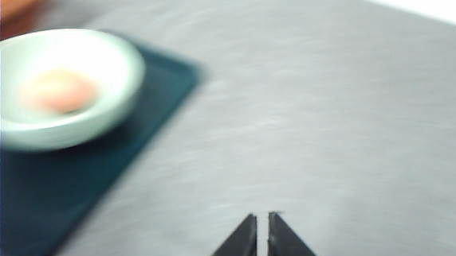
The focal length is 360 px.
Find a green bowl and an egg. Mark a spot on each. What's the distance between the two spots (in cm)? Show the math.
Green bowl: pixel (104, 56), depth ≈ 34.9 cm
Egg: pixel (62, 91), depth ≈ 35.6 cm
Offset across the image ≈ 5.5 cm
Depth offset = 35.6 − 34.9 = 0.7 cm
Straight-line distance = √(offset across the image² + depth offset²) = √(5.5² + 0.7²) = 5.5 cm
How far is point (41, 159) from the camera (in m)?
0.324
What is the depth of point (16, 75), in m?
0.340
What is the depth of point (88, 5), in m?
0.510
